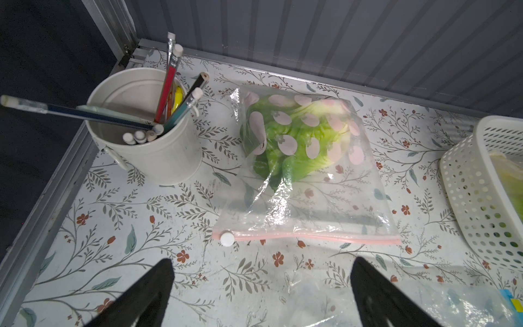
Is the pencil cup less than 89 millimetres from the gripper's fingertips?
Answer: No
Looking down the gripper's axis, how far ahead of the tips is the bagged cabbage at pixel <316, 132>? No need to be exact. Write numbers in words.
Answer: One hundred sixty-four millimetres
Am I supposed to move up or down in my camera frame to point at the bagged cabbage at pixel <316, 132>?
Answer: Up
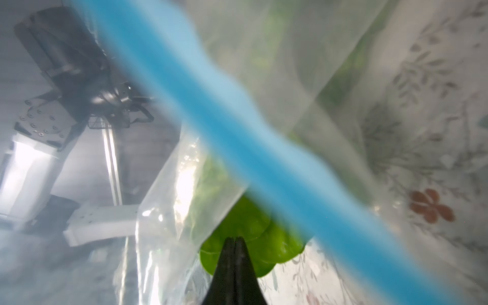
Is the leaf at pixel <424, 54> less than 200 millimetres from the gripper's fingertips?
Answer: Yes
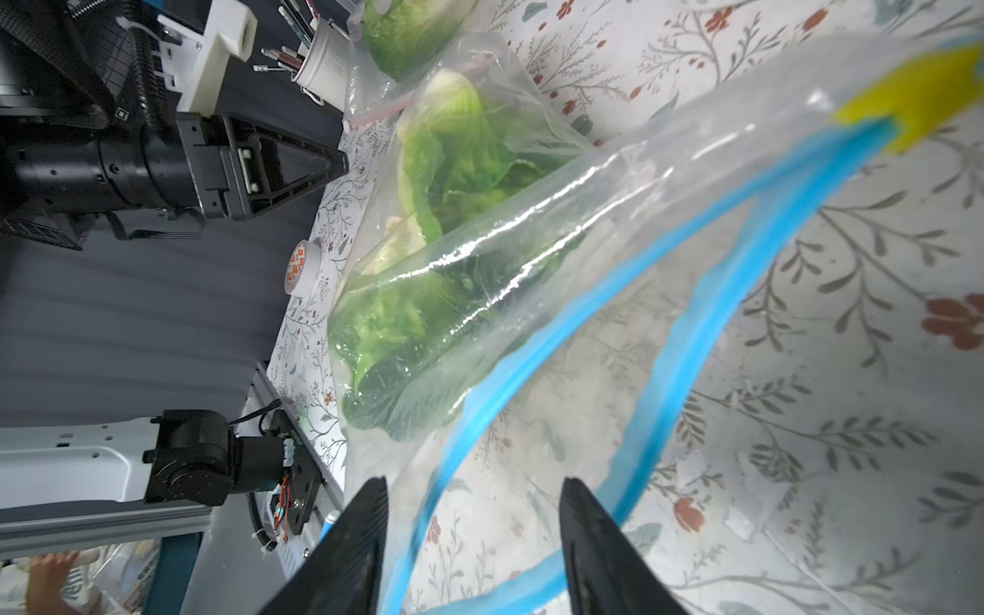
Is the leaf at pixel <643, 536> less than 54 millimetres from the gripper's fingertips?
Answer: No
